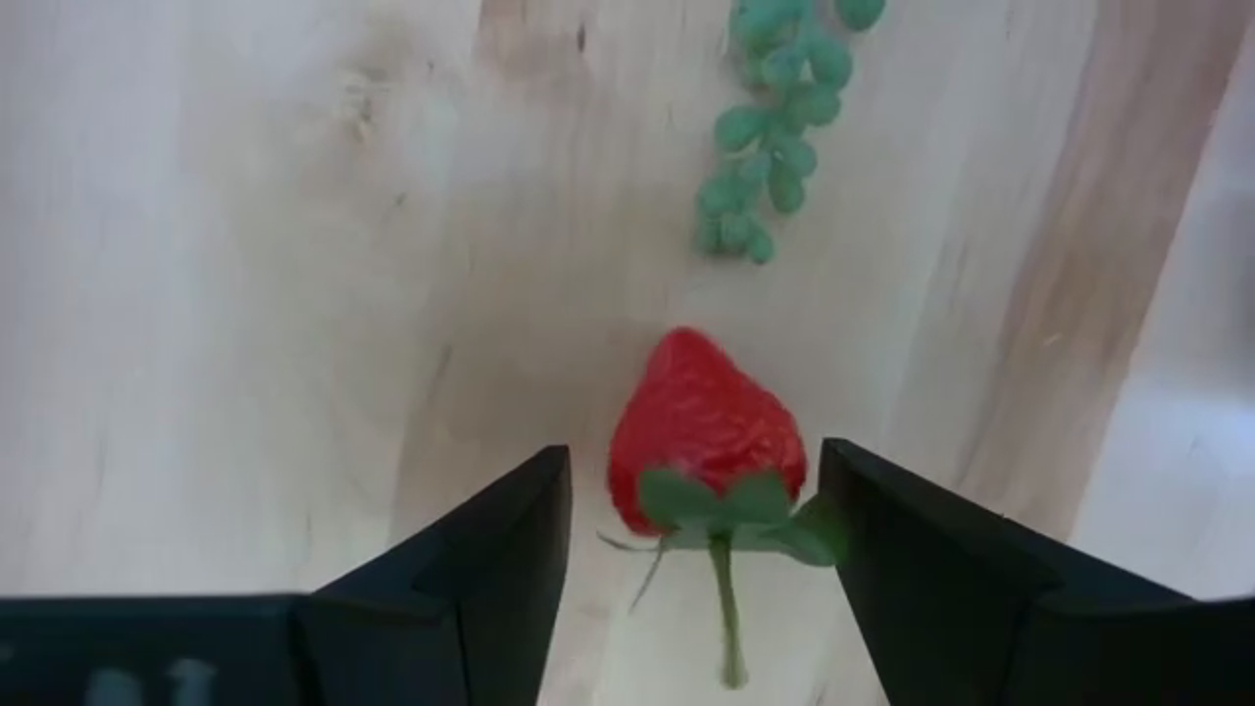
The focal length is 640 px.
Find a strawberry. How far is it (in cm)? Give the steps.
Location: (708, 457)
Endpoints: (661, 536), (803, 446)
Apparent size = √((803 − 661)² + (536 − 446)²) = 168 px
Real size ≈ 2.5 cm
Depth = focal length × real size ÷ apparent size = 640 × 2.5 ÷ 168 = 9.5 cm
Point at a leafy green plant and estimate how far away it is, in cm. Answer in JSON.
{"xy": [795, 57], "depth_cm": 10.0}
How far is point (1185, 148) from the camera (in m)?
0.12
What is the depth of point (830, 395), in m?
0.12
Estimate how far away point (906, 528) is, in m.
0.08
